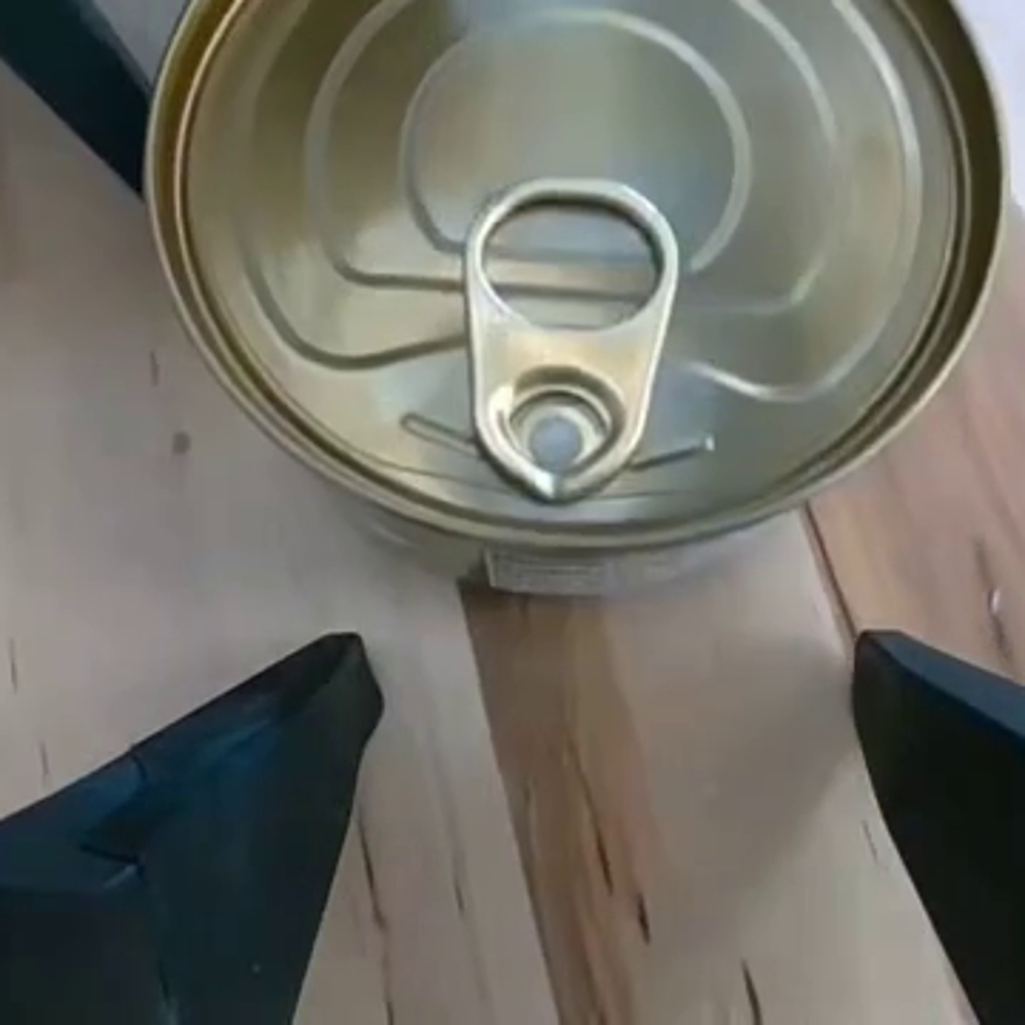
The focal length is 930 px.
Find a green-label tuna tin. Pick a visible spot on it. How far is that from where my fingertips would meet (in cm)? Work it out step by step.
Where the fingertips would meet: pixel (611, 674), depth ≈ 10.9 cm
Green-label tuna tin: pixel (579, 237), depth ≈ 8.5 cm
Ahead = object depth - fingertip depth = 8.5 - 10.9 = -2.4 cm
Right of the fingertips ≈ -0.5 cm
Down from the fingertips ≈ -4.4 cm
Distance = √(ahead² + right² + down²) = √((-2.4)² + (-0.5)² + (-4.4)²) = 5.0 cm
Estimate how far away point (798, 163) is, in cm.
8.4
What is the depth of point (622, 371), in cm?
8.2
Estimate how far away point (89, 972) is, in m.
0.05
